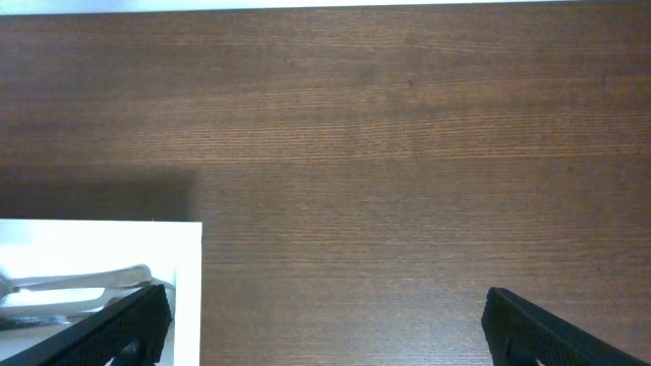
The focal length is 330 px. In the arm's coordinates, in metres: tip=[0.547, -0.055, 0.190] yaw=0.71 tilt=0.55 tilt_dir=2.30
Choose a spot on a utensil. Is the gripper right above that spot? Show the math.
Utensil: pixel (129, 278)
Where the gripper would land: (325, 249)
Gap right in the picture ≈ -0.173 m
Gap up in the picture ≈ -0.027 m
Picture right, in the arm's axes = (cos(yaw), sin(yaw)) = (cos(0.71), sin(0.71)) = (0.758, 0.652)
Picture up, in the arm's axes = (-sin(yaw), cos(yaw)) = (-0.652, 0.758)
Move = gap right × picture right + gap up × picture up = -0.173 × (0.758, 0.652) + (-0.027) × (-0.652, 0.758) = (-0.114, -0.133) m
New position = tip + move = (0.547, -0.055) + (-0.114, -0.133) = (0.433, -0.188) m
Distance to move = √((-0.114)² + (-0.133)²) = 0.175 m
Lined up (within 0.02 m)? 0.175 ≥ 0.02, so no
